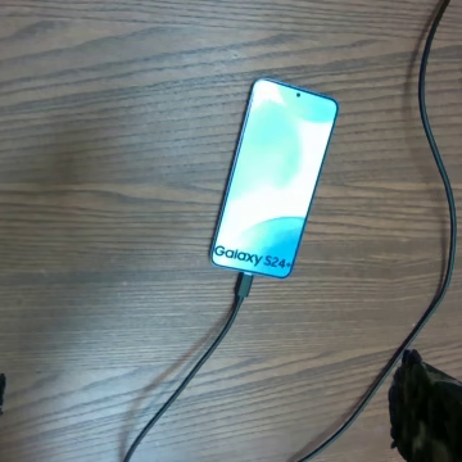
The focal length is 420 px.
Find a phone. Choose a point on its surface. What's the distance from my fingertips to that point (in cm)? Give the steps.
Where the fingertips would meet: pixel (197, 379), depth ≈ 9.5 cm
Phone: pixel (290, 121), depth ≈ 34.0 cm
Forward = object depth - fingertip depth = 34.0 - 9.5 = 24.5 cm
Right of the fingertips ≈ 7.4 cm
Down from the fingertips ≈ -12.4 cm
Distance = √(forward² + right² + down²) = √(24.5² + 7.4² + (-12.4)²) = 28.4 cm
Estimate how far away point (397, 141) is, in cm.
37.0
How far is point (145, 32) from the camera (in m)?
0.315
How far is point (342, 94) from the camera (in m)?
0.352
